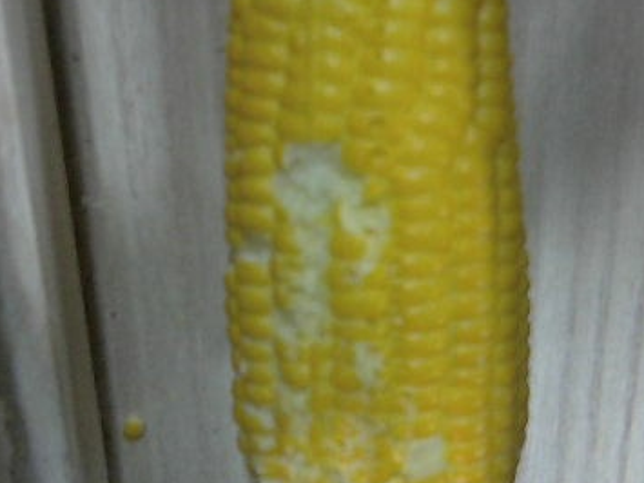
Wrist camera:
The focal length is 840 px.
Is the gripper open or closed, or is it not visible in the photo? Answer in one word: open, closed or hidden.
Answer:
hidden
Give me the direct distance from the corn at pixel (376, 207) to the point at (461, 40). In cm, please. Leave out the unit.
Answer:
2.4
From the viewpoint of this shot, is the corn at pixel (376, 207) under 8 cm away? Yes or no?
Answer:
No
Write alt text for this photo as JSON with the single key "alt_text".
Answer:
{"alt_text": "A blurry close-up of a yellow ear of corn with some kernels missing, lying on a pale, wood-like surface with a loose yellow piece to its left."}
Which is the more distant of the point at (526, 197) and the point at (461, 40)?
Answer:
point at (526, 197)
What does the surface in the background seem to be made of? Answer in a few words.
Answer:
Pale, greyish wood, or something that looks like it
